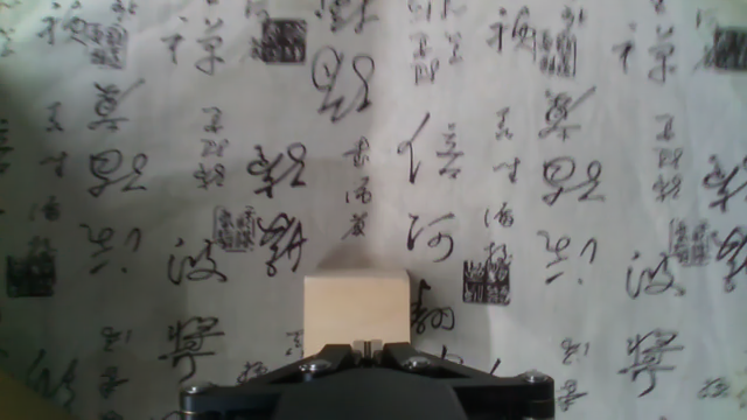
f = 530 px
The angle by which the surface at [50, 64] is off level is 0 deg.
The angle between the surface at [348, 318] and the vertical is 87 deg.
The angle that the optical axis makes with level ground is 88 deg.
